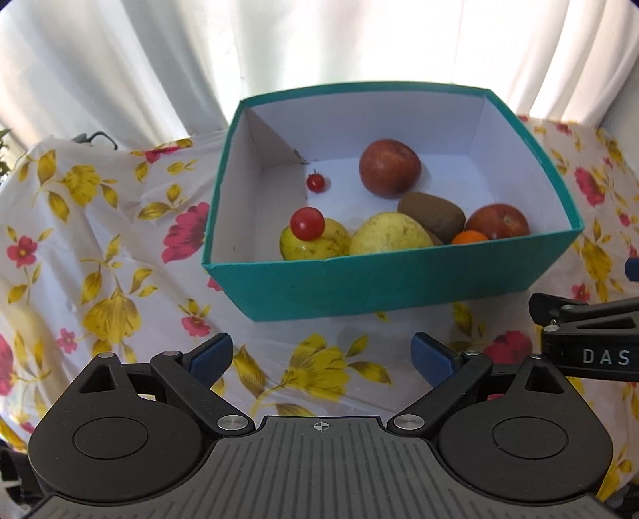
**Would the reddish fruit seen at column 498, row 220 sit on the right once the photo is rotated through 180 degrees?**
no

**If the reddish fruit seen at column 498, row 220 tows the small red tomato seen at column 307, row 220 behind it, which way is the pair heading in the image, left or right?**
right

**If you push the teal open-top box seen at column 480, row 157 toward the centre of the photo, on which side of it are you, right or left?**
right

